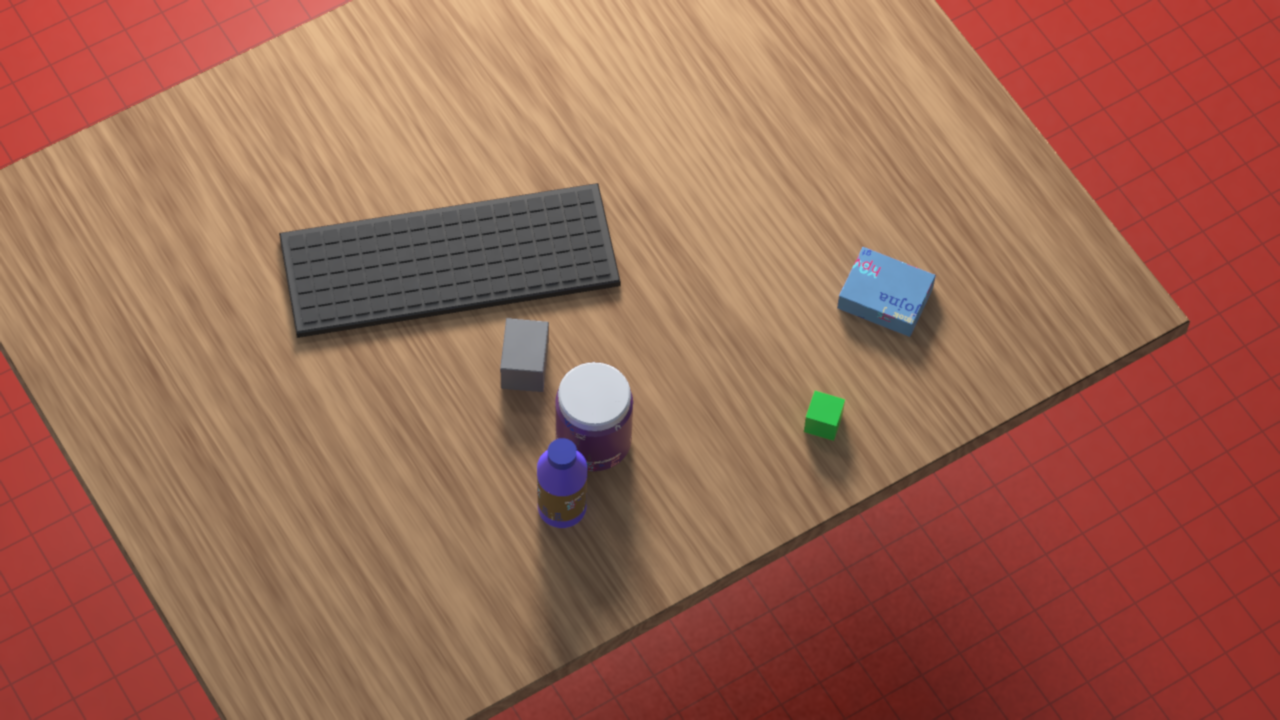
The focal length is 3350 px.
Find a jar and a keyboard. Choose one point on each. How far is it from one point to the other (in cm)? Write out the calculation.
Jar: pixel (595, 414), depth ≈ 347.7 cm
Keyboard: pixel (448, 260), depth ≈ 366.6 cm
Offset across the image ≈ 23.3 cm
Depth offset = 366.6 − 347.7 = 18.9 cm
Straight-line distance = √(offset across the image² + depth offset²) = √(23.3² + 18.9²) = 30.0 cm
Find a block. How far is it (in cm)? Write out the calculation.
Pixel: (524, 355)
Edge pixels: (520, 389), (528, 320)
Size in pixels = √((528 − 520)² + (389 − 320)²) = 69 px
Real size ≈ 7.5 cm
Distance = focal length × real size ÷ size in pixels = 3350 × 7.5 ÷ 69 = 364.1 cm
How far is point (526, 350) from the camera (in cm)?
358.0
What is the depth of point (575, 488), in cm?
345.8
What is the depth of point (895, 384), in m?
3.621
